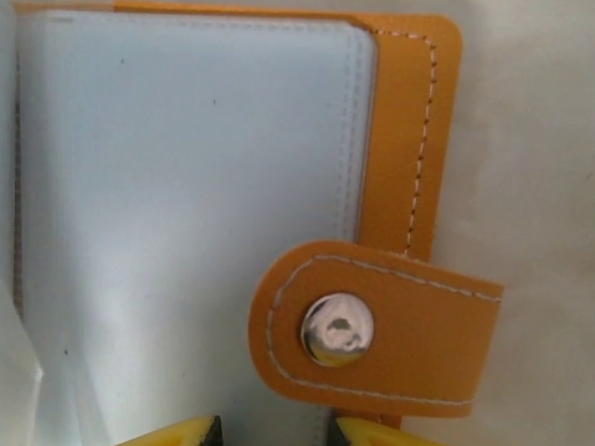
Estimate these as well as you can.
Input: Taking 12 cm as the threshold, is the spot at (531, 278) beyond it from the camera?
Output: no
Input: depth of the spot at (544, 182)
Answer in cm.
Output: 8.5 cm
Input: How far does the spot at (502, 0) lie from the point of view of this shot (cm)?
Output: 8.4 cm
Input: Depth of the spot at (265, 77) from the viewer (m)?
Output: 0.080 m
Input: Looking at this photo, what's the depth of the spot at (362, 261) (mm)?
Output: 67 mm
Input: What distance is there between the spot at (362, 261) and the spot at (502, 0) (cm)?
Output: 5.1 cm
